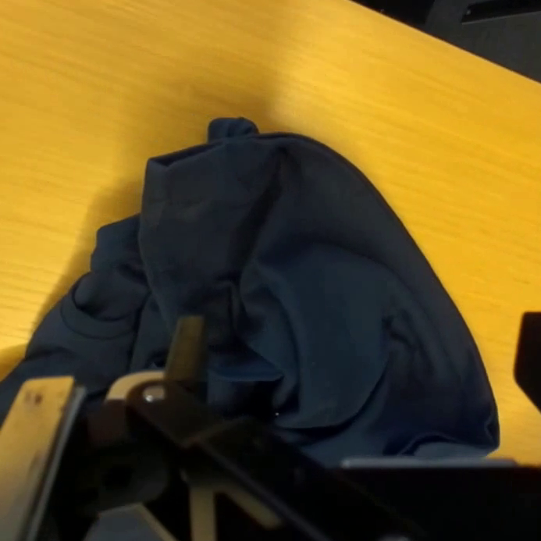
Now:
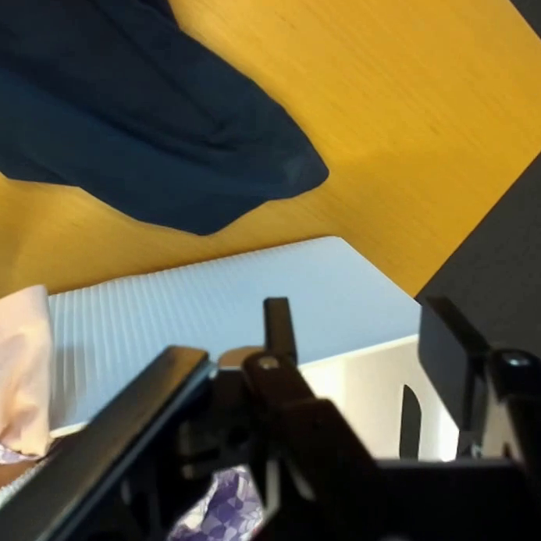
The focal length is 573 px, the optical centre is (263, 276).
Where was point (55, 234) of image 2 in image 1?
hidden
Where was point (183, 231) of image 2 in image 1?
hidden
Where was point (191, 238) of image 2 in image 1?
hidden
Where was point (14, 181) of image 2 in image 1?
hidden
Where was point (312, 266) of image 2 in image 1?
out of view
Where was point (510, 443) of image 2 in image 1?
on the gripper
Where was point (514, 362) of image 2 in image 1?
on the gripper
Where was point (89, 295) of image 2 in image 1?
out of view
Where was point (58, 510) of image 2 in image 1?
on the gripper
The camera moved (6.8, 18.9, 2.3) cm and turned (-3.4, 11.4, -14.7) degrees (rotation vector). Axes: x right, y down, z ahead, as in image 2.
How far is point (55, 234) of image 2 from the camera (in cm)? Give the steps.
Same point in image 1: hidden, so can't triangulate
Depth: about 41.1 cm
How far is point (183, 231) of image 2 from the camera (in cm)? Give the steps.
Same point in image 1: hidden, so can't triangulate
Depth: about 43.8 cm
